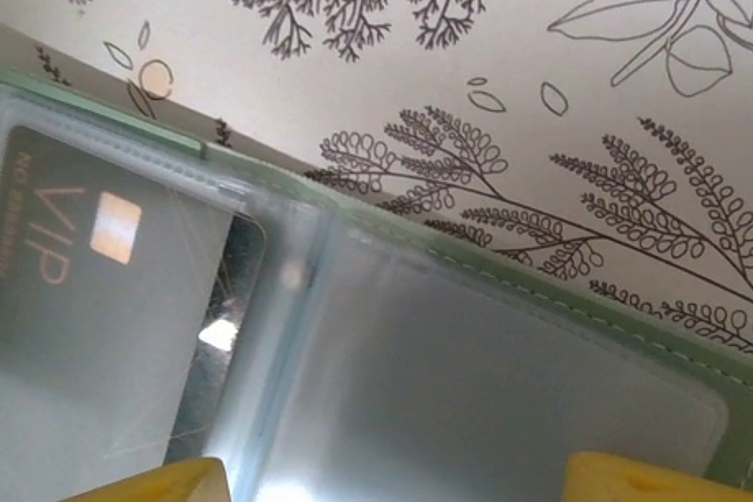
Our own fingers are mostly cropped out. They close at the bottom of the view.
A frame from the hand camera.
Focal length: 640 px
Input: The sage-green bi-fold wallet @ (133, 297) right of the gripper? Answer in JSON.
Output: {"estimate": false}
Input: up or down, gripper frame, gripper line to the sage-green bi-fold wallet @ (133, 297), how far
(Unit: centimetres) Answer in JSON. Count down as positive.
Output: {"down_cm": -1.5}
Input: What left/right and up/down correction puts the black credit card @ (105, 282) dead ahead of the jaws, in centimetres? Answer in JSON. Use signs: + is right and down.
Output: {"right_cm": -5.1, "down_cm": -1.7}
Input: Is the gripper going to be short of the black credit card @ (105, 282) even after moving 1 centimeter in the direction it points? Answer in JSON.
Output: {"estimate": true}
